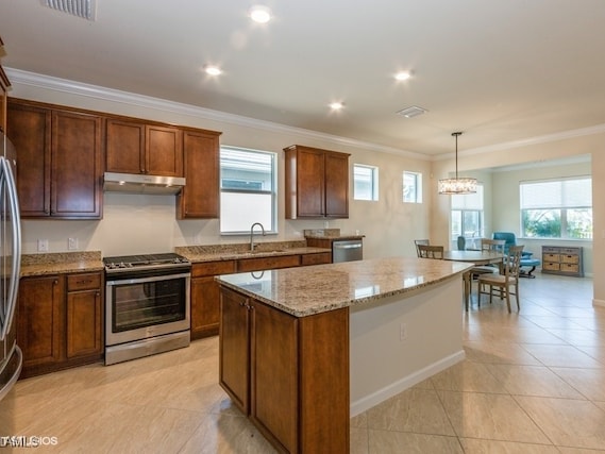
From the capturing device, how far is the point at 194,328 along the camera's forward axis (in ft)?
11.7

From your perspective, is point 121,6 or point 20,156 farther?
point 20,156

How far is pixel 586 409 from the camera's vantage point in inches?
88.9

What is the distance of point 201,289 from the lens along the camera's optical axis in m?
3.61

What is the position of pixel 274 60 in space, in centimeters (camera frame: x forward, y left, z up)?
(296, 25, 152)

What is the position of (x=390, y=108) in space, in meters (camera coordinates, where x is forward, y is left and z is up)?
(4.20, -1.15, 1.53)

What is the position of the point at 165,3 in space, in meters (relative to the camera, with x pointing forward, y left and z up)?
(2.22, 0.93, 1.51)

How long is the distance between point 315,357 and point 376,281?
33.1 inches

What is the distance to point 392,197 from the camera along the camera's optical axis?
651 centimetres

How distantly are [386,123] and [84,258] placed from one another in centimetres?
425

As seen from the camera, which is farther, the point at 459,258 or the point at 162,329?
the point at 459,258

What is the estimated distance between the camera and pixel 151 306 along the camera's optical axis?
3.33 metres

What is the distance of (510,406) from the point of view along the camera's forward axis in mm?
2315

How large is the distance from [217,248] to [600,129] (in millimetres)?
5947

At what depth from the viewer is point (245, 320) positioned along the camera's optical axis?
2065 millimetres

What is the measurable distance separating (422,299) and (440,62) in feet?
7.03

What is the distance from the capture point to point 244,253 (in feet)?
13.8

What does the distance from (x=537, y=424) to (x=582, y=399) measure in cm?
61

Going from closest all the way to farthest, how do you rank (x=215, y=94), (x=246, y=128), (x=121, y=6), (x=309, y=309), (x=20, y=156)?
(x=309, y=309), (x=121, y=6), (x=20, y=156), (x=215, y=94), (x=246, y=128)

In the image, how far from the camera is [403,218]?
264 inches

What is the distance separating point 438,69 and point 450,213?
4.44 meters

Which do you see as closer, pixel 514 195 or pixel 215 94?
pixel 215 94

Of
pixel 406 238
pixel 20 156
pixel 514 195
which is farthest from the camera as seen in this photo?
pixel 514 195
